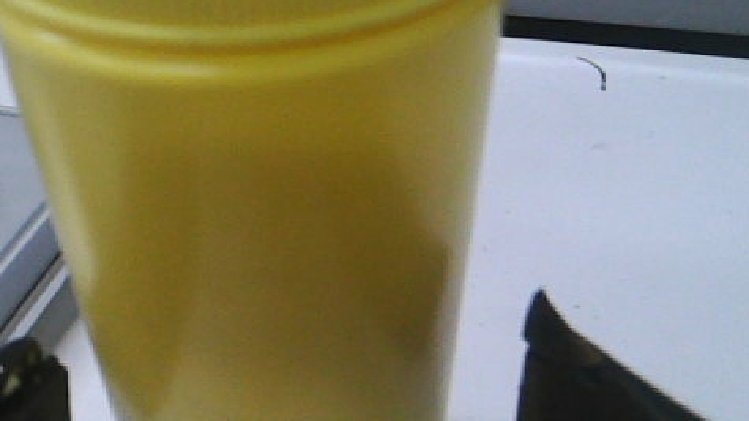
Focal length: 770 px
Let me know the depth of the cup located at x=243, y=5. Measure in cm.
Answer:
7.4
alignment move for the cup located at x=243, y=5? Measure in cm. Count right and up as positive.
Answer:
[-0.6, 6.0]
